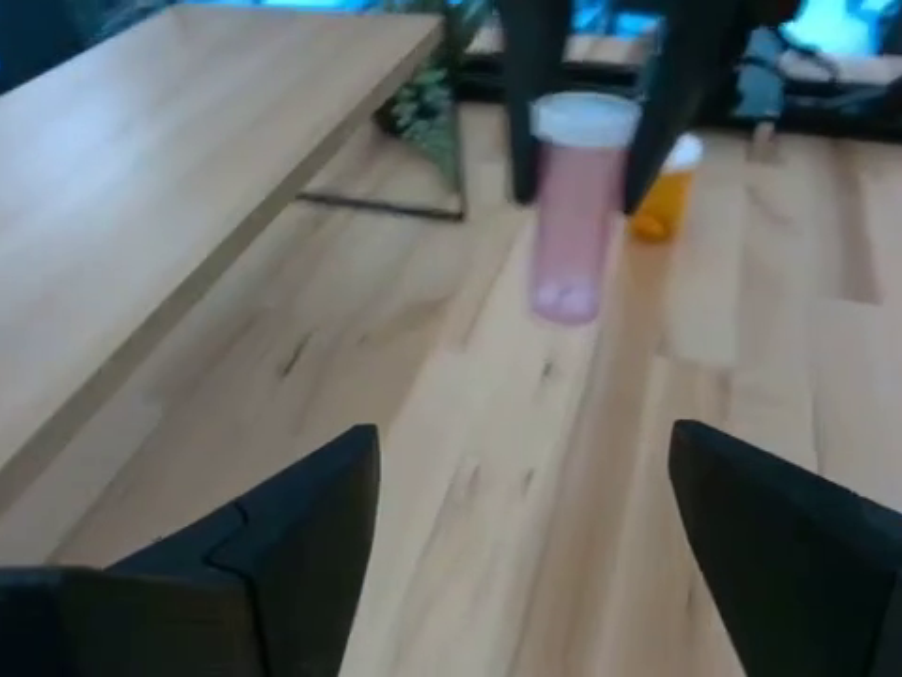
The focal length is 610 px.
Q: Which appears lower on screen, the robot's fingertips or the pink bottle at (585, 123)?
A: The robot's fingertips.
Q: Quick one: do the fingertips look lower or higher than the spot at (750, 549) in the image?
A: Higher.
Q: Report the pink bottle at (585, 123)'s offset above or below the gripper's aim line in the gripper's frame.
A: Up 55 millimetres.
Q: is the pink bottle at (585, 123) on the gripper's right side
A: Yes.
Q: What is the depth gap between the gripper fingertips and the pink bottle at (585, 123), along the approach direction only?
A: Around 62 millimetres.
